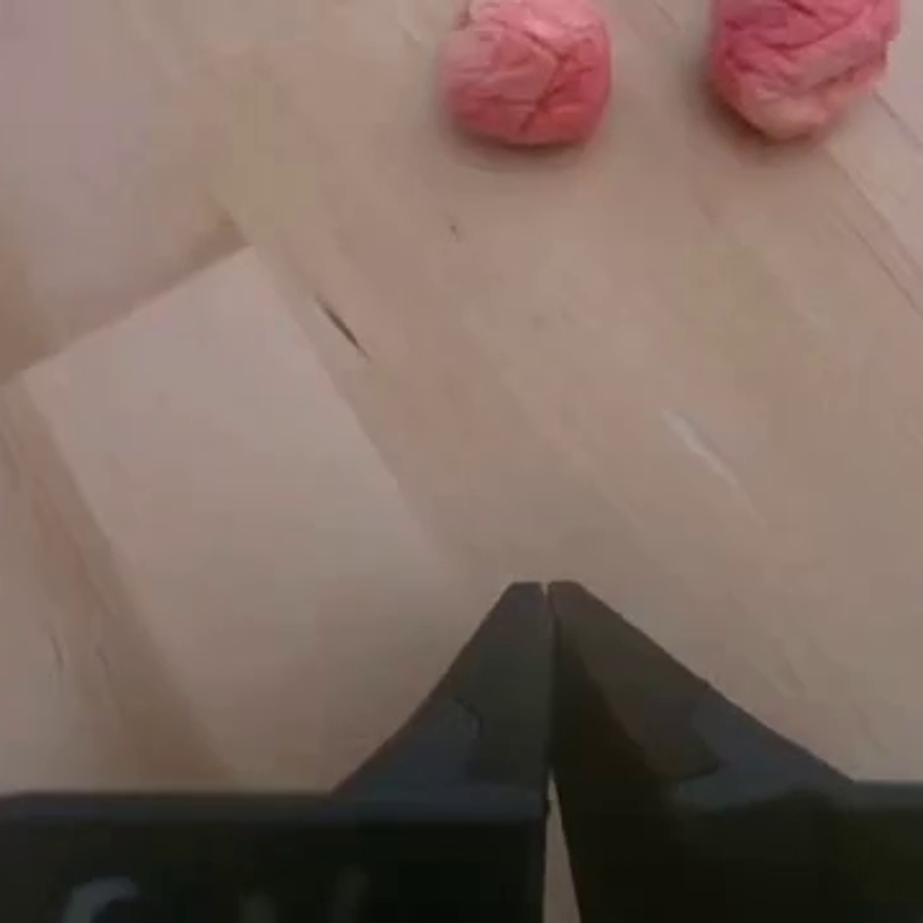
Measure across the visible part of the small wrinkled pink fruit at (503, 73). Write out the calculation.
Actual size ~ 2.6 cm
Opposite edges: (442, 73), (608, 73)
Size in the image = 608 - 442 = 166 px
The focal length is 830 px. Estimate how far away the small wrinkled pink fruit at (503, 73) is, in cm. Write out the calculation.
Depth = focal length * actual size / size in the image = 830 * 2.6 / 166 = 13.0 cm
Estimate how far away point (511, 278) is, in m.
0.133
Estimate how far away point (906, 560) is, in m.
0.125
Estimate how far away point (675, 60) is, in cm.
14.5
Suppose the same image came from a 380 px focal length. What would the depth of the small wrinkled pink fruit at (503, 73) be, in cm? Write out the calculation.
Depth = focal length * actual size / size in the image = 380 * 2.6 / 166 = 6.0 cm
